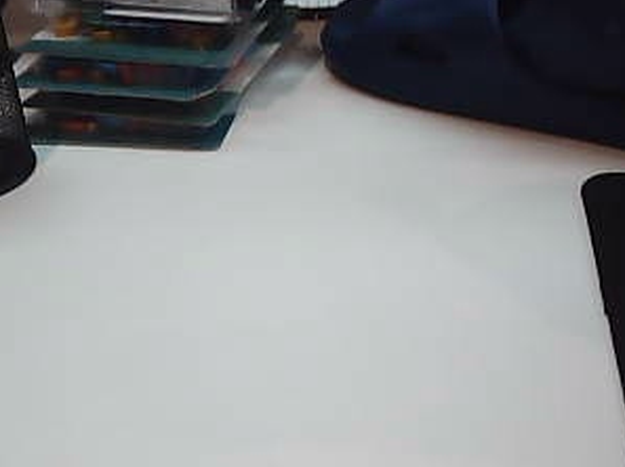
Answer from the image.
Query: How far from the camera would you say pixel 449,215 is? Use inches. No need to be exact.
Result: 19
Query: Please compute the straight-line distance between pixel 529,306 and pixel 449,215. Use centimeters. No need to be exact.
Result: 8
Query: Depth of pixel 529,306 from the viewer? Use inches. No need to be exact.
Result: 17
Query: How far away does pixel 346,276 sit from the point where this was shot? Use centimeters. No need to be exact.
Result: 45
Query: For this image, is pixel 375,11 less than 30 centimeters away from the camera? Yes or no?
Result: no
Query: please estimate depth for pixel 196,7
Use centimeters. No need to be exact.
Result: 58
